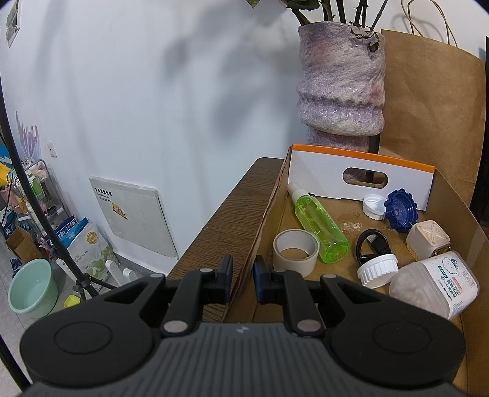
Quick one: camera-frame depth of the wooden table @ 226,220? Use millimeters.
approximately 273 mm
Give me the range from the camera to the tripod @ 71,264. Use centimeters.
approximately 47.9 cm
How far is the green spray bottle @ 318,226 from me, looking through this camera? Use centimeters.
approximately 24.0 cm
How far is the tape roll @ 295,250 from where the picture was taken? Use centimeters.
approximately 23.1 cm
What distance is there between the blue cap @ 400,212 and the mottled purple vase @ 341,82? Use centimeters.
approximately 18.0 cm
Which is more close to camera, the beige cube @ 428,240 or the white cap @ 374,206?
the beige cube
